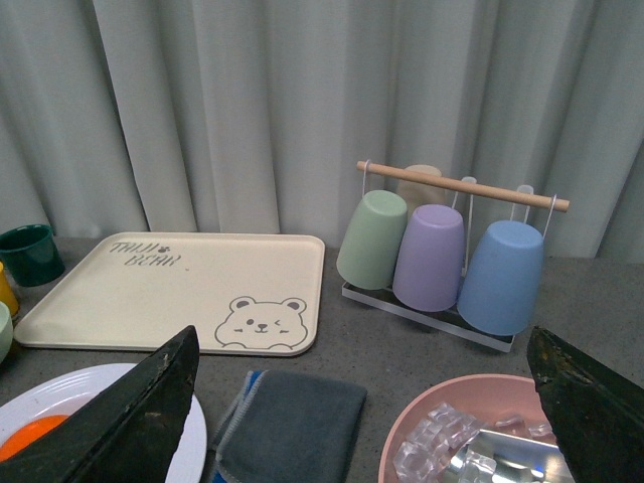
Does the end effector need a leftward or rightward shift to align with the orange at (x=16, y=438)?
Left.
Does the end effector need a leftward or rightward shift to align with the cup rack at (x=448, y=321)?
Right.
Does the end effector need a leftward or rightward shift to align with the pale green cup at (x=374, y=233)?
Right.
Does the end effector need a leftward or rightward shift to align with the plate at (x=63, y=394)?
Left.
Is the orange at (x=16, y=438) still farther away than 4 inches along the line the tool tip is pointing? True or false?
True.
What's the vertical misalignment between the gripper heading and the orange at (x=16, y=438), seen in the wrist cam? Measure in inches.
Down by 9.6 inches.
